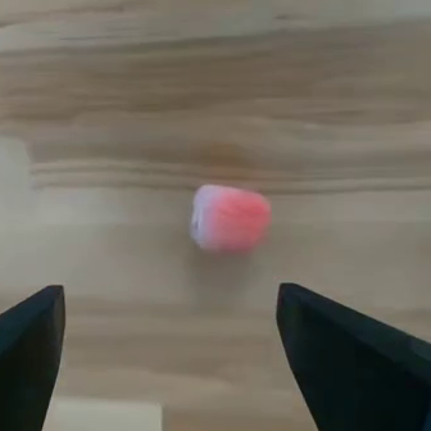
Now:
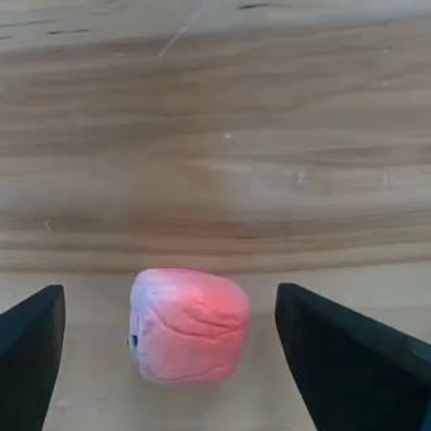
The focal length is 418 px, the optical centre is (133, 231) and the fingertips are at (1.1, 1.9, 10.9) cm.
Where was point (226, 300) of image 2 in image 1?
[256, 207]
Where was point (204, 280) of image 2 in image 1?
[242, 194]
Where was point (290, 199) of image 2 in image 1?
[304, 144]
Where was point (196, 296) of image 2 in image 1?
[236, 204]
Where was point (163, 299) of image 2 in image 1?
[215, 204]
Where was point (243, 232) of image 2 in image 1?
[271, 165]
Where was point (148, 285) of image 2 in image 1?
[205, 196]
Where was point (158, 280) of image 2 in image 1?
[212, 193]
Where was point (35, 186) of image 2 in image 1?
[137, 131]
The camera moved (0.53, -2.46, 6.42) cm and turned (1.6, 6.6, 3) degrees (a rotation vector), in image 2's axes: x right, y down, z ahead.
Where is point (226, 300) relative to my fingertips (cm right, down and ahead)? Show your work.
In image 1: (256, 207)
Lens distortion: small
Corrected for the turn = (256, 207) rotated by (-1.6, -6.6, -3) degrees = (204, 214)
Shift in y = 214 - 300 = -86 px
Pixels from centre = 214 - 231 = -17 px
Depth = (focal length * move down - pixels from centre * move ahead) / shift = (418 * (-2.46) - (-17) * 6.42) / (-86) = (-1028.28 - (-109.14)) / (-86) = -919.14 / (-86) = 10.7 cm
Right of the camera = (x - centre x) * depth / focal length = (226 - 133) * 10.7 / 418 = 2.4 cm
Down from the camera = (y - centre y) * depth / focal length = (300 - 231) * 10.7 / 418 = 1.8 cm
Offset = (right, down, depth) - fingertips = (2.4, 1.8, 10.7) - (1.1, 1.9, 10.9) = (1.3, -0.1, -0.2) cm
Between the fingers? yes
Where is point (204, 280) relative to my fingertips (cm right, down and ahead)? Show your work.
In image 1: (242, 194)
Lens distortion: small
Corrected for the turn = (242, 194) rotated by (-1.6, -6.6, -3) degrees = (190, 202)
Shift in y = 202 - 280 = -78 px
Pixels from centre = 202 - 231 = -29 px
Depth = (focal length * move down - pixels from centre * move ahead) / shift = (418 * (-2.46) - (-29) * 6.42) / (-78) = (-1028.28 - (-186.18)) / (-78) = -842.1 / (-78) = 10.8 cm
Right of the camera = (x - centre x) * depth / focal length = (204 - 133) * 10.8 / 418 = 1.8 cm
Down from the camera = (y - centre y) * depth / focal length = (280 - 231) * 10.8 / 418 = 1.3 cm
Offset = (right, down, depth) - fingertips = (1.8, 1.3, 10.8) - (1.1, 1.9, 10.9) = (0.7, -0.6, -0.1) cm
Between the fingers? yes
